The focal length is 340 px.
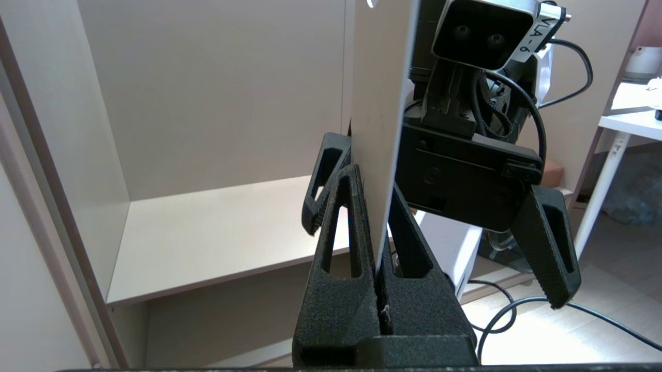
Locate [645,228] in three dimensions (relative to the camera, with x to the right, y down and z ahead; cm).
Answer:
(168.3, 21.4, 178.3)

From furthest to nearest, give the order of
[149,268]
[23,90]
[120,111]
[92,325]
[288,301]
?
[288,301], [120,111], [149,268], [92,325], [23,90]

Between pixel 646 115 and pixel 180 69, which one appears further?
pixel 646 115

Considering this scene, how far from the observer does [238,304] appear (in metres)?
1.10

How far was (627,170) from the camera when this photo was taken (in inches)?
69.85

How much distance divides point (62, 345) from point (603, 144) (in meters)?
1.60

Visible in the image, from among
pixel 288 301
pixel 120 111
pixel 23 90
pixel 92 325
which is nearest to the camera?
pixel 23 90

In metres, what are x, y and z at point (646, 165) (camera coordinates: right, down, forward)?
(1.641, -0.120, 1.737)

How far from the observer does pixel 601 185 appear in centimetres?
117.2

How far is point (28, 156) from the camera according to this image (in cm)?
51.0

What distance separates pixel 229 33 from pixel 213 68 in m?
0.11

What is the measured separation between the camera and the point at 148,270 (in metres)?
0.77

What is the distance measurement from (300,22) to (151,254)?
2.547 ft

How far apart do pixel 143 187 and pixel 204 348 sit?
0.51m

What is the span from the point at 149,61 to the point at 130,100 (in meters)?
0.12

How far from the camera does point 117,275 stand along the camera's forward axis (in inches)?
29.46

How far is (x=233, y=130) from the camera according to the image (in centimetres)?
107.1

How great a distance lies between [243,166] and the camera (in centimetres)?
113.2

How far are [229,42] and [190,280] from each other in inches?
26.15

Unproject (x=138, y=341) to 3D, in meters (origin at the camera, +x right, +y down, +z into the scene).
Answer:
(-0.490, 0.392, 0.852)

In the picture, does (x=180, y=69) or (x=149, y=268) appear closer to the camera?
(x=149, y=268)

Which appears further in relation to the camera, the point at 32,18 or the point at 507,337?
the point at 507,337

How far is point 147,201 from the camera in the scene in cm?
104.1
